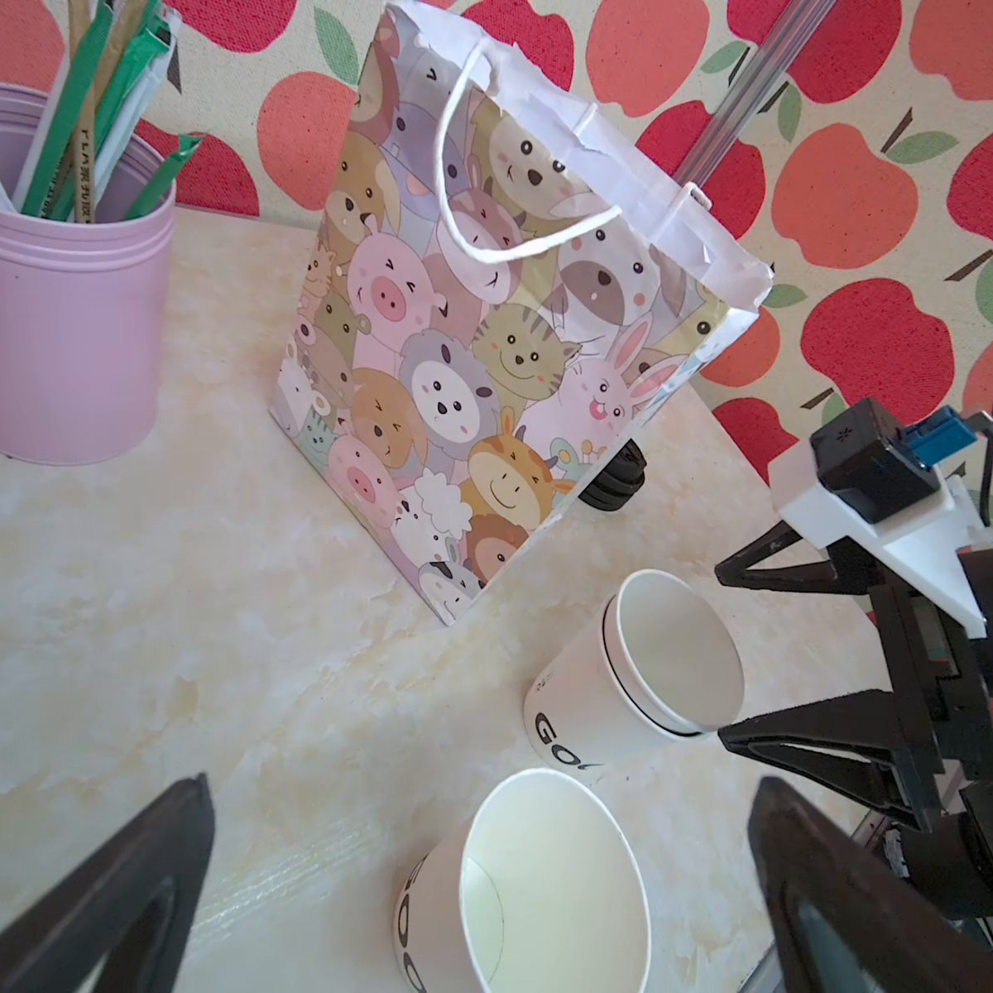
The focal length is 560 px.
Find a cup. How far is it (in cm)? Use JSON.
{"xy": [520, 904], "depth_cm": 31.1}
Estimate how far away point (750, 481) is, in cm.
74.8
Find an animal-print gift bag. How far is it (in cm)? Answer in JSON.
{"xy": [526, 284], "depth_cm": 27.2}
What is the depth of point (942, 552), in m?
0.224
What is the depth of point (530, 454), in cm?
30.3
